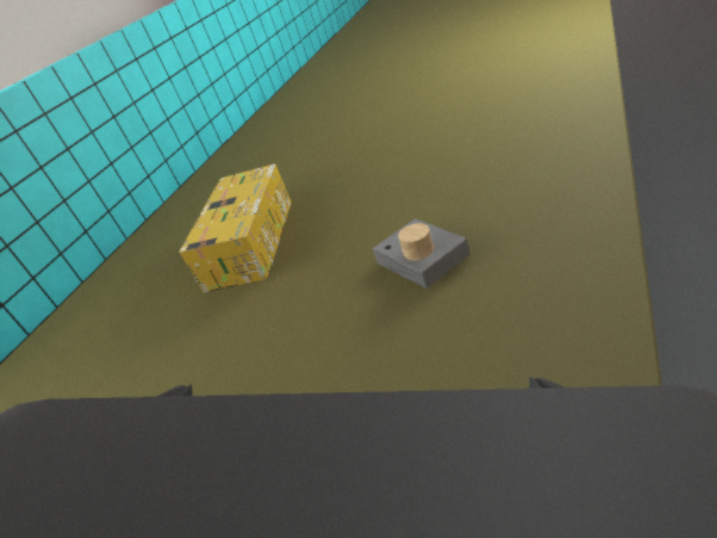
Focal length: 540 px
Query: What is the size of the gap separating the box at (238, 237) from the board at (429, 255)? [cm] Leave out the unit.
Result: 12.1
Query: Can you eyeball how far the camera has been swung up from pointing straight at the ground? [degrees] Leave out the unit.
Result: 56
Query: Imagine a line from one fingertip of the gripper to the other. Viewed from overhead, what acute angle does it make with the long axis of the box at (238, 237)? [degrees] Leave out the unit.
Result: 86
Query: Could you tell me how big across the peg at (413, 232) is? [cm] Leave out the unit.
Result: 2.9
